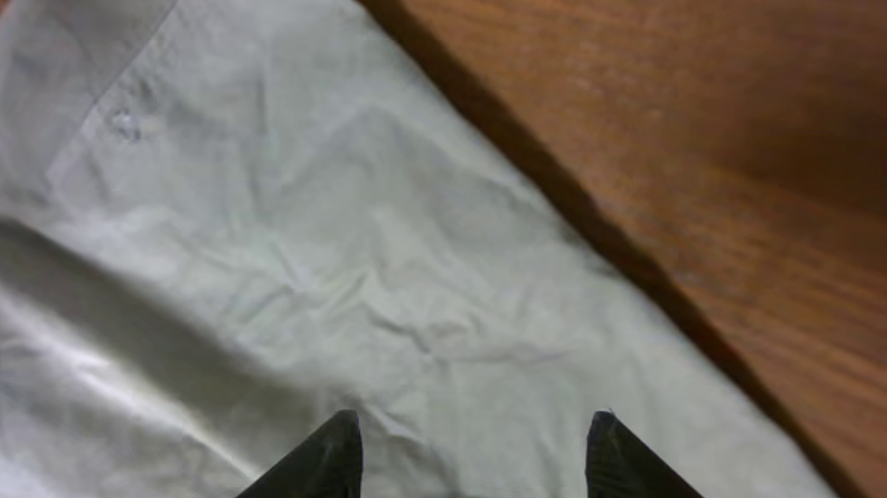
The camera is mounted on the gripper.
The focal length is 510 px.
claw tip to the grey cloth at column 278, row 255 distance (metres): 0.16
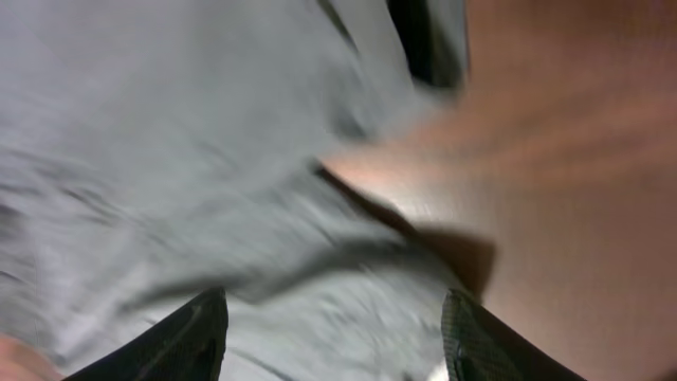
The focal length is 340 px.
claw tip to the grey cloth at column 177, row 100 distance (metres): 0.21
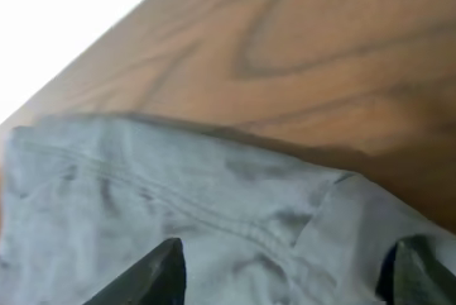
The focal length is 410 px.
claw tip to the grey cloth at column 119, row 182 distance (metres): 0.22
